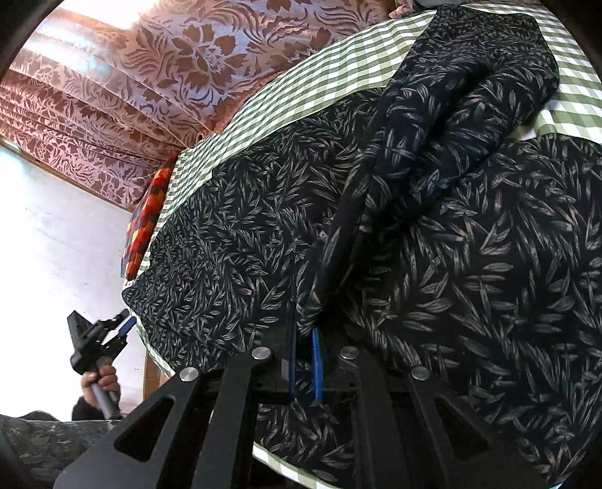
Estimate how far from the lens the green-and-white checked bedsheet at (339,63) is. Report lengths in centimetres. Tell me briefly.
The green-and-white checked bedsheet at (339,63) appears at a camera distance of 25.0 centimetres.
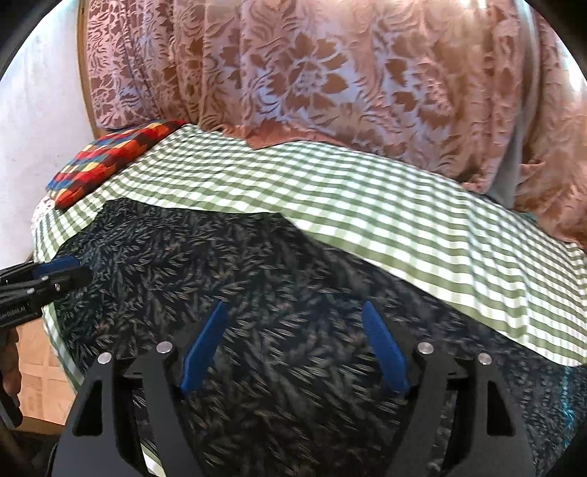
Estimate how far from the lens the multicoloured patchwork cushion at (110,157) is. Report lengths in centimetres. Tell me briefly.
The multicoloured patchwork cushion at (110,157) appears at a camera distance of 39.7 centimetres.
